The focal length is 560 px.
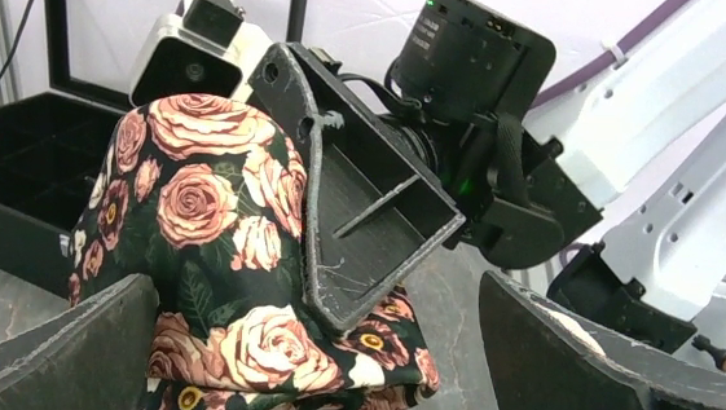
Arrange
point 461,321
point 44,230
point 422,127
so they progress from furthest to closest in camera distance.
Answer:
point 461,321
point 44,230
point 422,127

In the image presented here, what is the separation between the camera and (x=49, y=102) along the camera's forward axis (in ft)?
2.29

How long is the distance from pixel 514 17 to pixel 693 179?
0.31 m

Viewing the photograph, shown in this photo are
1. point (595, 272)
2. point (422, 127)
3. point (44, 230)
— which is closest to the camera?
point (422, 127)

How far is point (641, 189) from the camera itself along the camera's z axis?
671 millimetres

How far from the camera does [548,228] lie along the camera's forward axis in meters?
0.31

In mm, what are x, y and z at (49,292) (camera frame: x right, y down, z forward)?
(-292, 82, 496)

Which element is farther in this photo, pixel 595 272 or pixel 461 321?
pixel 461 321

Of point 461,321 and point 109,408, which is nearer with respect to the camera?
point 109,408

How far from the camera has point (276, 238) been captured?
0.14 meters

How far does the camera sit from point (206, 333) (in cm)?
12.6

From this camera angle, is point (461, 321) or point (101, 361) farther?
point (461, 321)

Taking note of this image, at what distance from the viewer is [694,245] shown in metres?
0.36

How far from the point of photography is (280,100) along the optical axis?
0.701 ft

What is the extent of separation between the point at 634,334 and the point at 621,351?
325 millimetres

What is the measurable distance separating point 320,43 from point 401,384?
0.57 meters

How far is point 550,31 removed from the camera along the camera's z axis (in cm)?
61.4

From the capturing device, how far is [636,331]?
1.250ft

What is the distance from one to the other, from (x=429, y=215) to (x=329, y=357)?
0.08 m

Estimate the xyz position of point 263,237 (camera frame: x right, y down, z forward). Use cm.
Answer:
(-2.5, 0.8, 14.0)

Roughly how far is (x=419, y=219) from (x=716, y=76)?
8.01 inches

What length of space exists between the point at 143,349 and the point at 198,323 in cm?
1.7

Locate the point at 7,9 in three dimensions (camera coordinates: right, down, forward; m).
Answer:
(-0.481, -0.264, 0.722)
